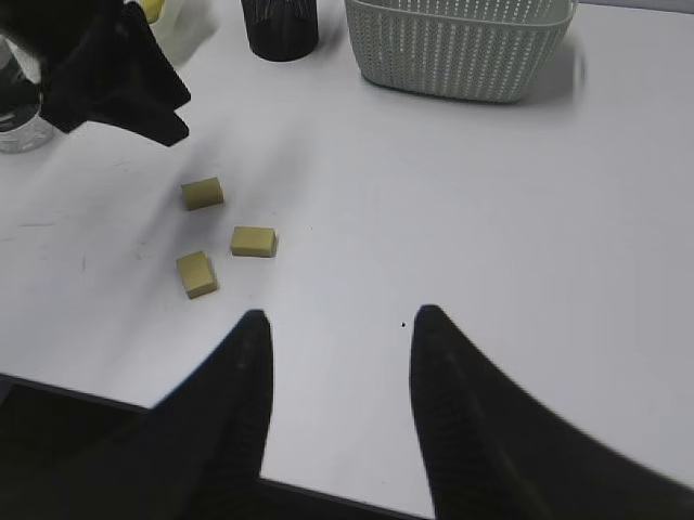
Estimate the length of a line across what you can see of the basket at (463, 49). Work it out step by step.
Real size ~ 17.6 cm
Opposite edges: (354, 50), (553, 50)
Size in pixels = 553 - 354 = 199 px
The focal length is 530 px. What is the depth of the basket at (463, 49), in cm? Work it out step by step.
Depth = focal length * real size / size in pixels = 530 * 17.6 / 199 = 46.9 cm
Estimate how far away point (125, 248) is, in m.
0.412
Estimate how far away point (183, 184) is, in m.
0.451
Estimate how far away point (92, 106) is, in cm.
28.0
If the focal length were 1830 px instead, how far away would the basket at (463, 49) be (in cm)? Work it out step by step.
Depth = focal length * real size / size in pixels = 1830 * 17.6 / 199 = 161.8 cm
